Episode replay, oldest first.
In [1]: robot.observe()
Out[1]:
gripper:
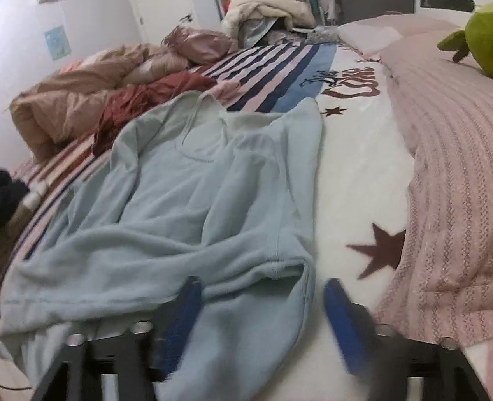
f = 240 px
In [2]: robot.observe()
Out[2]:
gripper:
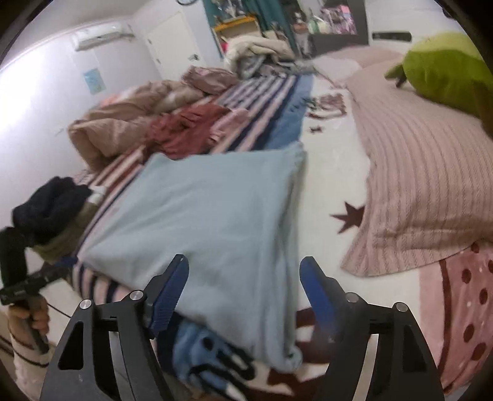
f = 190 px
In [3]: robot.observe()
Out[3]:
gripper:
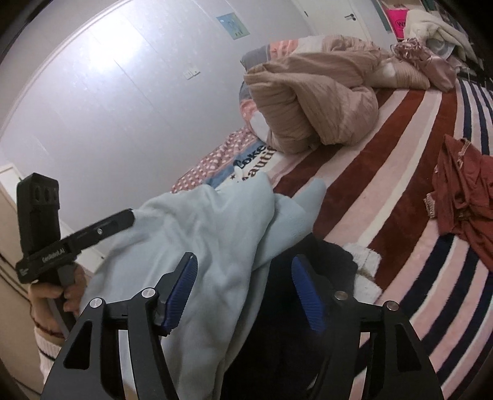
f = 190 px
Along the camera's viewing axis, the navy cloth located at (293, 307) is 157 mm out.
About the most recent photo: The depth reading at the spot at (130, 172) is 1707 mm.
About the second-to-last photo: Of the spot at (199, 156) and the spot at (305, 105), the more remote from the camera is the spot at (305, 105).
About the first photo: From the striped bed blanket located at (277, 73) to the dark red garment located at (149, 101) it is 325 mm.
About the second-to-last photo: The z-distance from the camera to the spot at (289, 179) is 240 mm.
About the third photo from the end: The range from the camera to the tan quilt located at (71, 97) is 610 mm.
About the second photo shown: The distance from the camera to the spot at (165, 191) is 298 mm.
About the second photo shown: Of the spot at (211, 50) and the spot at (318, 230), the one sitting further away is the spot at (211, 50).
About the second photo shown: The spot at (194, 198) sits 265 mm from the camera.
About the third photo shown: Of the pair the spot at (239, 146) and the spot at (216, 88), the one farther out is the spot at (216, 88).
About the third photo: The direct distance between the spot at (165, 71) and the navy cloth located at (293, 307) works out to 2178 mm.
